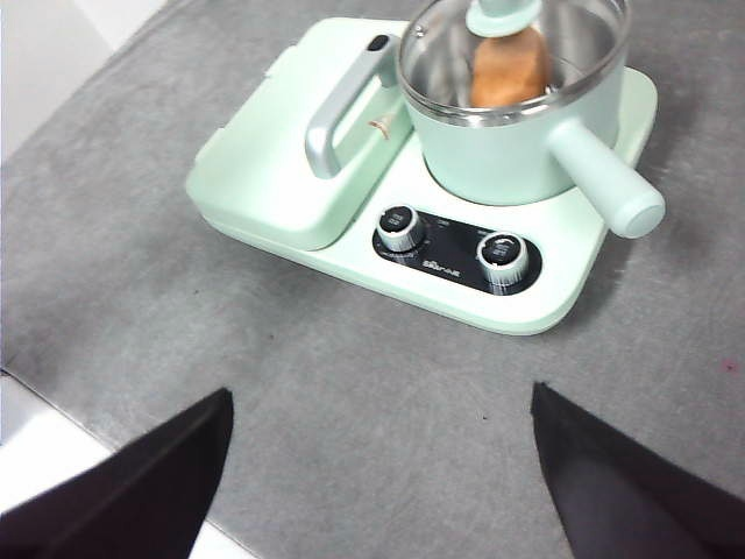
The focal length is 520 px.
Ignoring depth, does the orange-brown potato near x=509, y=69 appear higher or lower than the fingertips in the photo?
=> Higher.
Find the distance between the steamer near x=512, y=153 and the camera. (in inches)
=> About 13.8 inches.
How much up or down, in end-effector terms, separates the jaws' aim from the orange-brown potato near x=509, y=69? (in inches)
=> 2.9 inches up.
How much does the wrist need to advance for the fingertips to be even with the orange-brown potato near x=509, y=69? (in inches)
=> About 11.1 inches.
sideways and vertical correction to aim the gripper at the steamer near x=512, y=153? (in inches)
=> 3.4 inches right, then 0.9 inches up.
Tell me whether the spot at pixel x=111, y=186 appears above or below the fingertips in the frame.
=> Above.
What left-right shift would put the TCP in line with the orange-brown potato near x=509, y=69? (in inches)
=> 3.4 inches right.
